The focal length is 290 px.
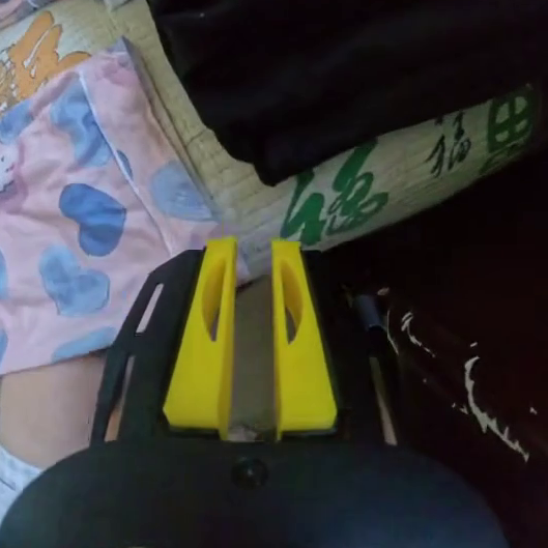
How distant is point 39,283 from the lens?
0.168 metres

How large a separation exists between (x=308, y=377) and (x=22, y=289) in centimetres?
22.0

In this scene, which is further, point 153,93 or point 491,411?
point 153,93

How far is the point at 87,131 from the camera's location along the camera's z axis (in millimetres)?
138

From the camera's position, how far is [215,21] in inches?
3.02

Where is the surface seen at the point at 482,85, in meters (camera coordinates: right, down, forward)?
(0.119, -0.101, 0.116)

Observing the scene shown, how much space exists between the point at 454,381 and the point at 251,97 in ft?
0.496

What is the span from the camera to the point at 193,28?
0.078 metres

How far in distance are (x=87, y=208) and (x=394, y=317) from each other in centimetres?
20.4

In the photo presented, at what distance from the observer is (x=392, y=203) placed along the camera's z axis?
0.212 meters

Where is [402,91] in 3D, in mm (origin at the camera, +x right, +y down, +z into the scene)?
(64, -87, 117)

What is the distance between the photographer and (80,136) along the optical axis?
13.8 cm

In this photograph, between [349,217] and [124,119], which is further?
[349,217]

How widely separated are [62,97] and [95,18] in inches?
3.03

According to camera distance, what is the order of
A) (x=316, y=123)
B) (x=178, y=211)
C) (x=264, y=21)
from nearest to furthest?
1. (x=264, y=21)
2. (x=316, y=123)
3. (x=178, y=211)

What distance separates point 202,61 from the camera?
0.317 ft

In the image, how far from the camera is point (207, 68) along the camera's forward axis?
0.327 ft

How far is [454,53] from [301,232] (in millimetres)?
146

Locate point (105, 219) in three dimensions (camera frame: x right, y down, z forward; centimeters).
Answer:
(-10.4, -3.3, 15.8)

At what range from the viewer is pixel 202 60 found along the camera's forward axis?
0.096 metres

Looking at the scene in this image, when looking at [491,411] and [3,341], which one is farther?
[3,341]

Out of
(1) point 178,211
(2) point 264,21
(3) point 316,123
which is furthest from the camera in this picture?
(1) point 178,211

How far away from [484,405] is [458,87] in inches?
5.96
